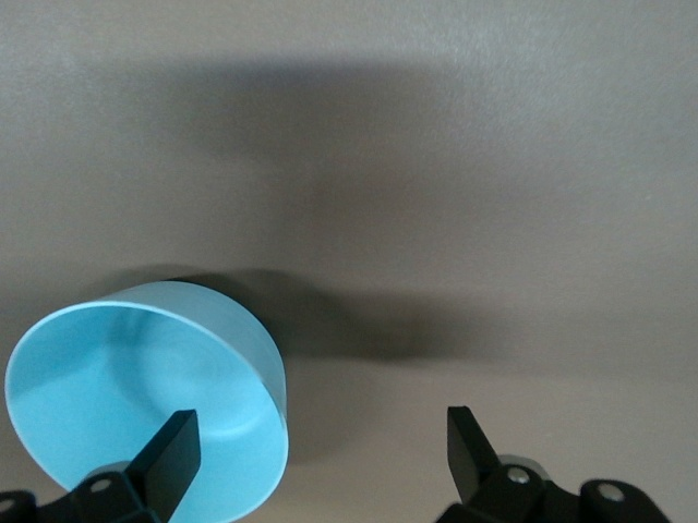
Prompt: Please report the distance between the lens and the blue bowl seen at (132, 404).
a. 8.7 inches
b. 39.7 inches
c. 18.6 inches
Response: a.

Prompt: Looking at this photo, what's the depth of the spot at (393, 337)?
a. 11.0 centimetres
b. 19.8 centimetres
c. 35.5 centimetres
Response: b.

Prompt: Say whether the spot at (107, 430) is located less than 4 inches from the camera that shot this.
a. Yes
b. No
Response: b.

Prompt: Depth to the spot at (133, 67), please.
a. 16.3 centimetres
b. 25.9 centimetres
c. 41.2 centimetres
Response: a.

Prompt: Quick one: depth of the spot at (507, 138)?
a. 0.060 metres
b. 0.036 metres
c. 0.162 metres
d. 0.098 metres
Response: c.

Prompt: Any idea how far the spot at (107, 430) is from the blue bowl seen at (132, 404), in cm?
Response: 1.6 centimetres

